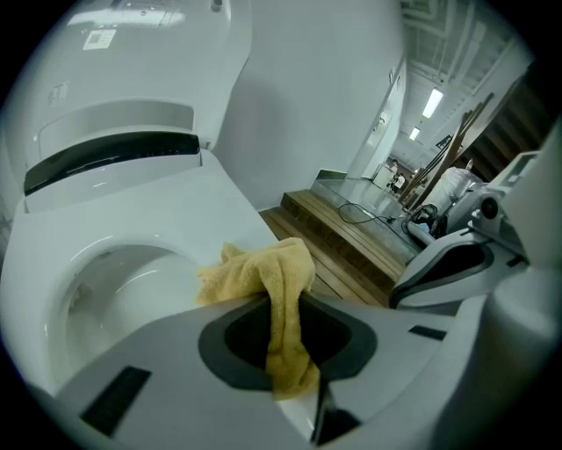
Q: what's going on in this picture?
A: a robot gripper is holding a yellow cloth next to a white toilet with its lid up, with a wooden step and some equipment in the background.
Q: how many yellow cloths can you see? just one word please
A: one
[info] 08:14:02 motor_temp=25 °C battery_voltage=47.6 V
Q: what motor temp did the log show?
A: the log showed a motor temp of 25 °C.
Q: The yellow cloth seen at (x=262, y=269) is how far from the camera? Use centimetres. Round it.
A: 9
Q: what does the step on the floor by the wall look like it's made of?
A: wood, or wood-look planks
